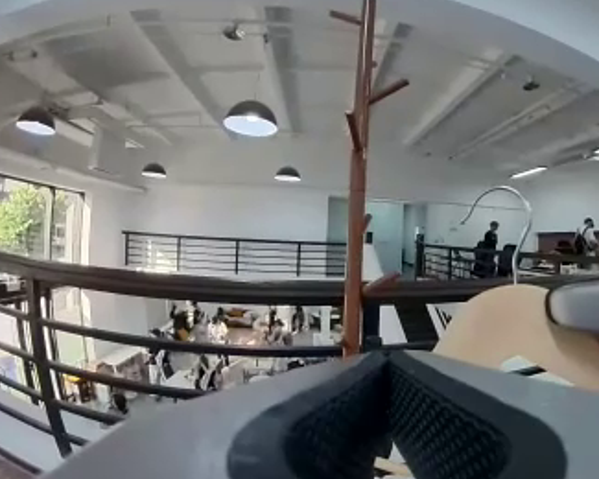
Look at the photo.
1. is the rack at pixel x=356, y=174 closer than 90 cm to the camera
Yes
2. Who's closer to the camera, the surface at x=227, y=11 or the surface at x=395, y=0?
surface at x=395, y=0
3. camera to the surface at x=504, y=28 distance pls
Report lengths in centimeters. Digits only.
89.4
4. Which sits in front relative to the camera, the surface at x=502, y=343 or the surface at x=270, y=129?
surface at x=502, y=343
5. How far off is the surface at x=522, y=6 from whoever took this picture (centimeters)? Digits only.
80.9
6. depth of the surface at x=231, y=32
Report lengths in centimeters. Digits only.
226.7
